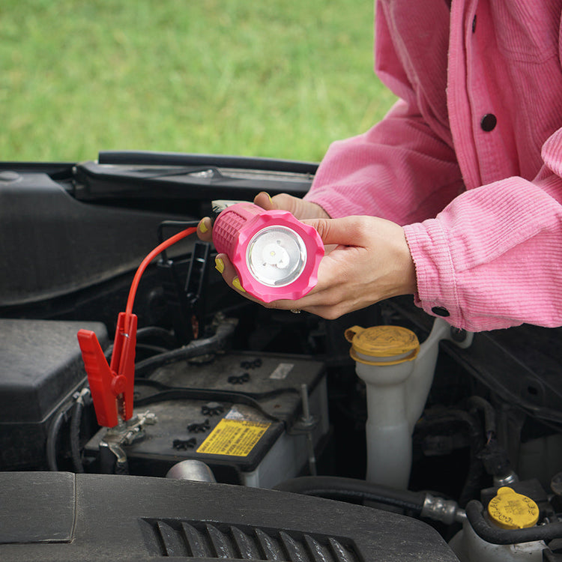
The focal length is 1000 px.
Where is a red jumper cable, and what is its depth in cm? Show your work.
Position in the image: (123, 354)
Opposite edges: (97, 421), (178, 232)
Apparent span = sqrt((178 - 97)^2 + (421 - 232)^2) = 206 px
Physical span ≈ 22.0 cm
Distance = focal length * physical span / apparent span = 1000 * 22.0 / 206 = 106.8 cm
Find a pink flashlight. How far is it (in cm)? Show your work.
Position in the image: (269, 251)
Opposite edges: (219, 215), (315, 283)
Apparent span = sqrt((315 - 219)^2 + (283 - 215)^2) = 118 px
Physical span ≈ 10.3 cm
Distance = focal length * physical span / apparent span = 1000 * 10.3 / 118 = 87.3 cm
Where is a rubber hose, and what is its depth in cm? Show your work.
Position in the image: (353, 491)
Opposite edges: (276, 485), (423, 500)
Apparent span = sqrt((423 - 276)^2 + (500 - 485)^2) = 148 px
Physical span ≈ 15.6 cm
Distance = focal length * physical span / apparent span = 1000 * 15.6 / 148 = 105.4 cm
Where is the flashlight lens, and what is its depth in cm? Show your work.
Position in the image: (276, 256)
Opposite edges: (260, 282), (291, 230)
Apparent span = sqrt((291 - 260)^2 + (282 - 230)^2) = 61 px
Physical span ≈ 5.3 cm
Distance = focal length * physical span / apparent span = 1000 * 5.3 / 61 = 86.9 cm
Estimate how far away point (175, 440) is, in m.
1.103
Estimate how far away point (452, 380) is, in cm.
125.6
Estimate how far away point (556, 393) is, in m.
1.007
